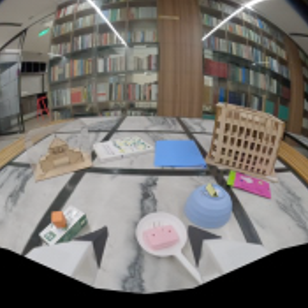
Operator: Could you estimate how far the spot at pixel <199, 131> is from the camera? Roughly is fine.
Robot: About 1.23 meters from the camera.
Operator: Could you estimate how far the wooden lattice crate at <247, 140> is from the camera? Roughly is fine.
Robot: About 0.58 meters from the camera.
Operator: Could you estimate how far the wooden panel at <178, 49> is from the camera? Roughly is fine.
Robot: About 1.94 meters from the camera.
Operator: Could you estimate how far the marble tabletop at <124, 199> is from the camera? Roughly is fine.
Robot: About 0.46 meters from the camera.
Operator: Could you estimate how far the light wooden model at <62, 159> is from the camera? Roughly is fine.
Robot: About 0.61 meters from the camera.
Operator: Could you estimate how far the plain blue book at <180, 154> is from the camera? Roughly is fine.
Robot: About 0.77 meters from the camera.
